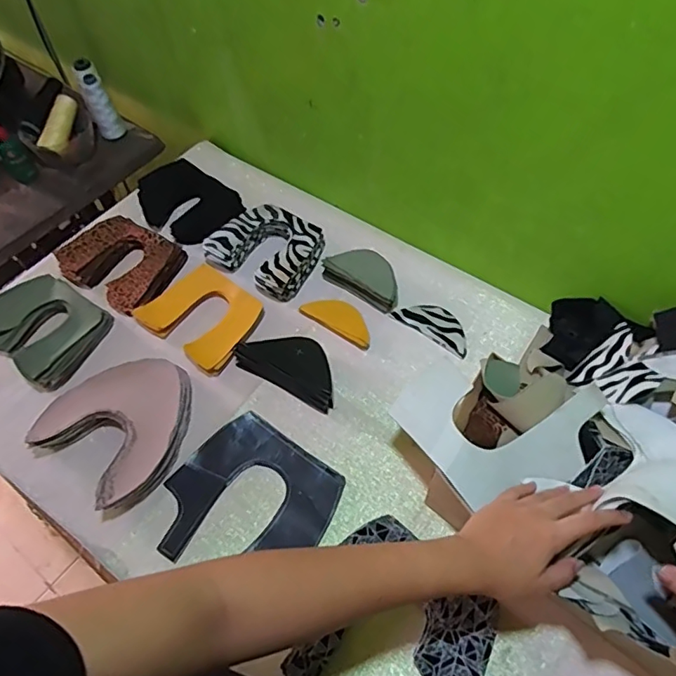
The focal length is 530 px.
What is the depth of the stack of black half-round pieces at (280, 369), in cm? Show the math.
Opposite edges: (234, 349), (333, 404)
True span ~ 14.8 cm
Span in the image = sqrt((333 - 234)**2 + (404 - 349)**2) = 113 px
Depth = focal length * true span / span in the image = 530 * 14.8 / 113 = 69.4 cm
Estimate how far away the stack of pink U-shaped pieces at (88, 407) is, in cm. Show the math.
Opposite edges: (191, 388), (95, 492)
True span ~ 17.3 cm
Span in the image = sqrt((191 - 95)**2 + (492 - 388)**2) = 142 px
Depth = focal length * true span / span in the image = 530 * 17.3 / 142 = 64.6 cm
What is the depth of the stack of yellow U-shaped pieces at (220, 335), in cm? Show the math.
Opposite edges: (136, 308), (221, 372)
True span ~ 14.8 cm
Span in the image = sqrt((221 - 136)**2 + (372 - 308)**2) = 106 px
Depth = focal length * true span / span in the image = 530 * 14.8 / 106 = 74.0 cm
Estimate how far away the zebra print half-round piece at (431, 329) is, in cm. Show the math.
Opposite edges: (391, 311), (465, 355)
True span ~ 12.0 cm
Span in the image = sqrt((465 - 391)**2 + (355 - 311)**2) = 86 px
Depth = focal length * true span / span in the image = 530 * 12.0 / 86 = 74.0 cm
